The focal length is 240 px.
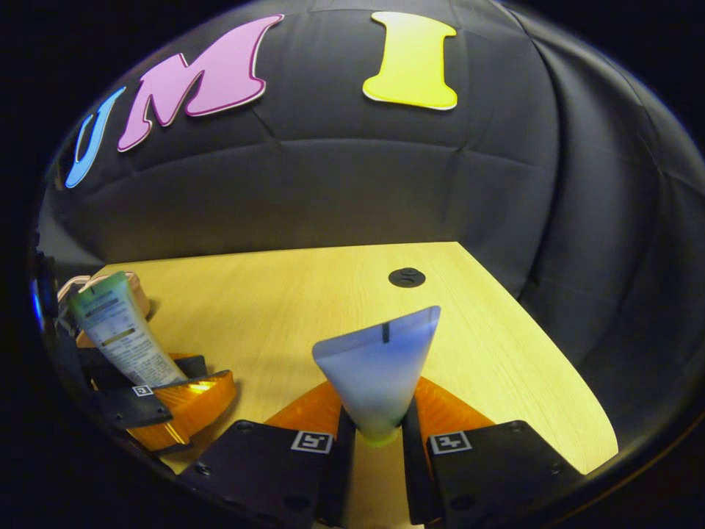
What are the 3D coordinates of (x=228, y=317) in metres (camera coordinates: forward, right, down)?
(0.278, -0.169, 0.077)

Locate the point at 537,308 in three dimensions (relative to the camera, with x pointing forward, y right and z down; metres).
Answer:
(0.469, 0.482, 0.131)

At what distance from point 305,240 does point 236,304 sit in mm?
200

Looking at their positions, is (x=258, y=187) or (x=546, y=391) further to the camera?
(x=258, y=187)

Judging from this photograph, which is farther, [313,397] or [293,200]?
[293,200]

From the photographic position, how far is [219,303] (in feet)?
1.006

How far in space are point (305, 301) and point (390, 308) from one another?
0.368 feet

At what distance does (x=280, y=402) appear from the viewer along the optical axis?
0.163 metres

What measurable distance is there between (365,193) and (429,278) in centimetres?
19.8

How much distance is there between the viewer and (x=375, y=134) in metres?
0.329

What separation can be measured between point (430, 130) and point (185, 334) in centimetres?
51.3

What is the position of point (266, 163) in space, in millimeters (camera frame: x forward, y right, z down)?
(344, -149, -191)

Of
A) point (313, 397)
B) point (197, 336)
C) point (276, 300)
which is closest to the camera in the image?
point (313, 397)

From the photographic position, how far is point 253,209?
1.296 ft

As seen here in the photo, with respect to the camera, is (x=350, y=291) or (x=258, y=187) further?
(x=258, y=187)

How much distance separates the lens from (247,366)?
202mm

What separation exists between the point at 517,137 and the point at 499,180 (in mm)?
123

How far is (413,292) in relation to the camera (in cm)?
30.5

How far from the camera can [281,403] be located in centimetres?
16.2

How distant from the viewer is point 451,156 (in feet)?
1.159

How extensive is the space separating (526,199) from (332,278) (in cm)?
45.5

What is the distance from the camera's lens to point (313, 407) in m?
0.093

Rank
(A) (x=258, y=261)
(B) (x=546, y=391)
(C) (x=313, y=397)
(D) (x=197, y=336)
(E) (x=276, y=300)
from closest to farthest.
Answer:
1. (C) (x=313, y=397)
2. (B) (x=546, y=391)
3. (D) (x=197, y=336)
4. (E) (x=276, y=300)
5. (A) (x=258, y=261)
